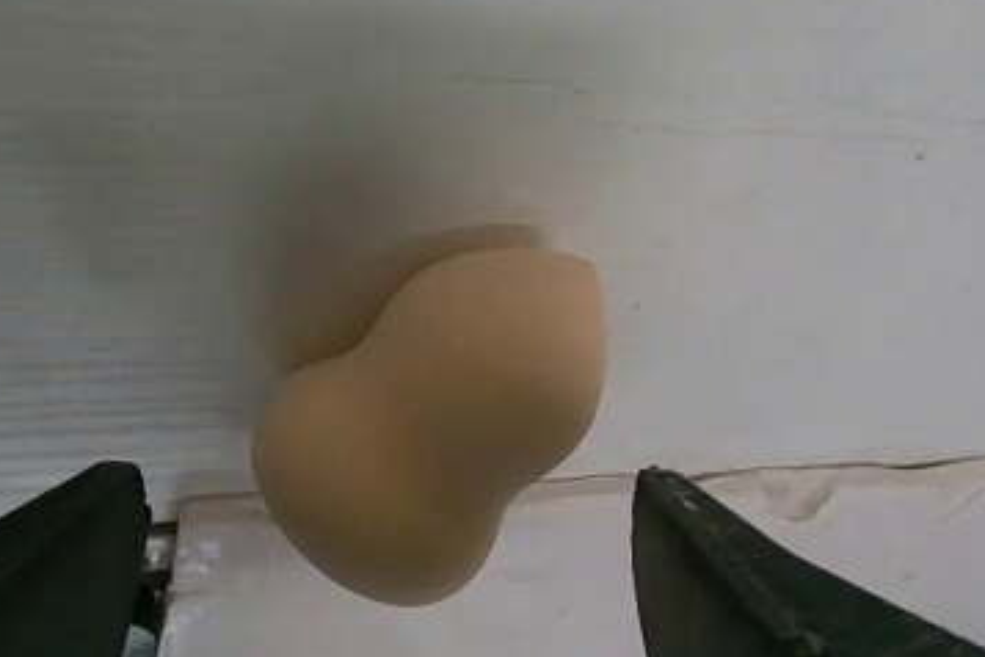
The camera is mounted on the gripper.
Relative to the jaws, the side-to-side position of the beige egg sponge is 6 mm to the right.
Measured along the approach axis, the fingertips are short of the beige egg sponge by 7 mm.
